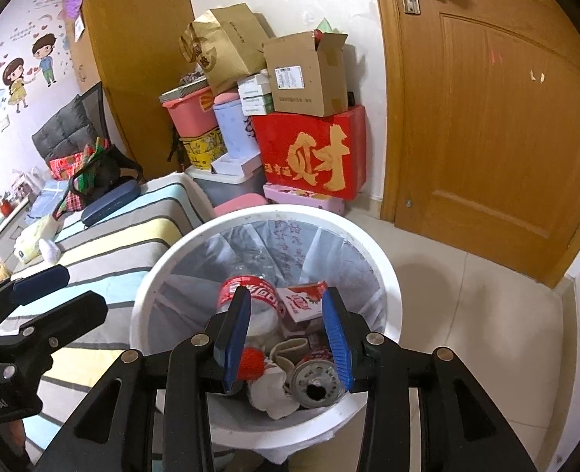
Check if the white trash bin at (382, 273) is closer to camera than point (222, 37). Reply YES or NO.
YES.
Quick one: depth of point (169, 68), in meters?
0.824 meters.
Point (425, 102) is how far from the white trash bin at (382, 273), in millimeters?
642 millimeters.
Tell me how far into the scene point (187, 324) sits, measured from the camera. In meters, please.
0.235 meters.
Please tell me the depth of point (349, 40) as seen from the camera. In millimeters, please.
561 millimeters.
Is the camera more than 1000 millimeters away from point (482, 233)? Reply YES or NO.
NO.
